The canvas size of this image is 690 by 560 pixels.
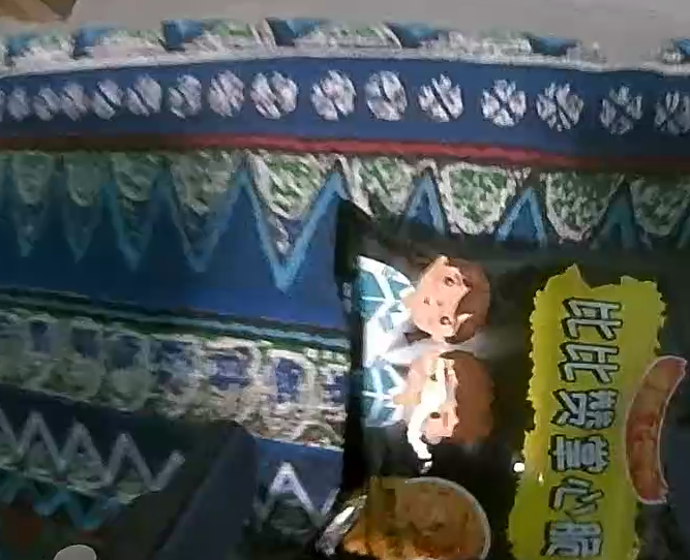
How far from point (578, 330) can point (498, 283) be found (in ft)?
0.062

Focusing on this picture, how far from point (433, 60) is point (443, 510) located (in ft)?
0.343

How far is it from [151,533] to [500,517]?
0.072m

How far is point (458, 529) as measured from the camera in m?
0.125

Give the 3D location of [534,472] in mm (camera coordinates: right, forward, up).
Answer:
(37, 121, -39)

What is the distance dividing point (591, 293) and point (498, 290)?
19 millimetres

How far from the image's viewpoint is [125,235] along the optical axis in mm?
184

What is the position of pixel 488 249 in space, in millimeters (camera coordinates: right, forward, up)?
(30, 132, 6)

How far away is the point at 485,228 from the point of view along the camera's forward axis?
0.497 feet

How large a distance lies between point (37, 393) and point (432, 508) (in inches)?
5.34

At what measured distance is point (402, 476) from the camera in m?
0.130

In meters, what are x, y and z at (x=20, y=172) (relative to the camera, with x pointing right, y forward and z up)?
(-0.112, 0.195, 0.035)

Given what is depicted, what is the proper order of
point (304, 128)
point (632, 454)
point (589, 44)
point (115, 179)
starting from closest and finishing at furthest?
point (632, 454) < point (589, 44) < point (304, 128) < point (115, 179)

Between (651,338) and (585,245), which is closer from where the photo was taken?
(651,338)

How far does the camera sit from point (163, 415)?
0.179 m

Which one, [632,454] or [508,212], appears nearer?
[632,454]

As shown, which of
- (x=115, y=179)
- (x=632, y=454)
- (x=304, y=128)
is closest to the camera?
(x=632, y=454)

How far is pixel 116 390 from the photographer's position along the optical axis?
0.184 meters

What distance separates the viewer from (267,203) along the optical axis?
16.8 cm

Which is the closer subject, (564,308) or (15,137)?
(564,308)

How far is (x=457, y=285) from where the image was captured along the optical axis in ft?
0.424

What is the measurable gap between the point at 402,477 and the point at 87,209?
125 mm

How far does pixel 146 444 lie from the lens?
18.1cm
